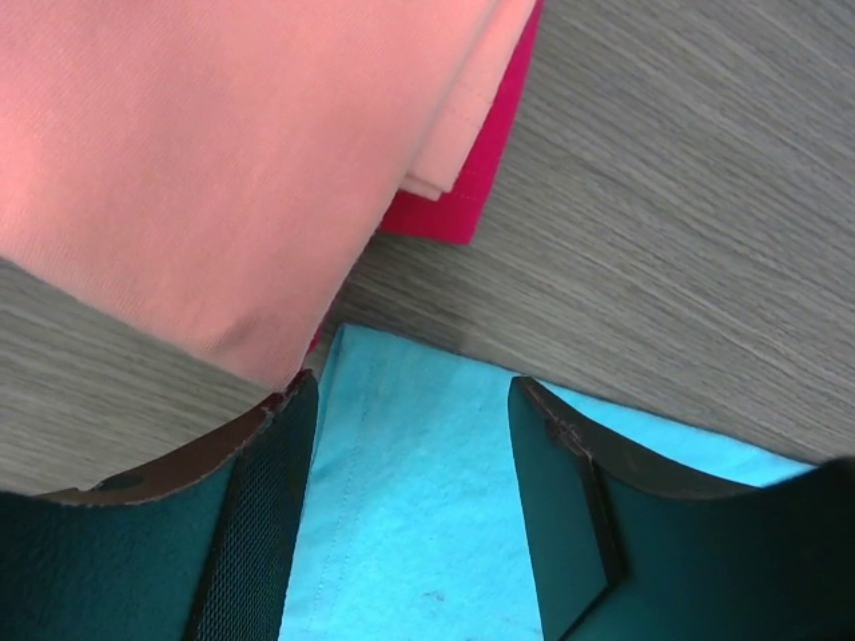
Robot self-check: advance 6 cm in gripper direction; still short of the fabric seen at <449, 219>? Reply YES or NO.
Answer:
NO.
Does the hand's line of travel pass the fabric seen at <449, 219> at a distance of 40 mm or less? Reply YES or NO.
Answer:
YES.
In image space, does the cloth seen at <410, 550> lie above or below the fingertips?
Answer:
Below.
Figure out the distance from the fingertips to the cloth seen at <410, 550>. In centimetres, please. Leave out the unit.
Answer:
7.1
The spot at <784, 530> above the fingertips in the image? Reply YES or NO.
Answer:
NO.
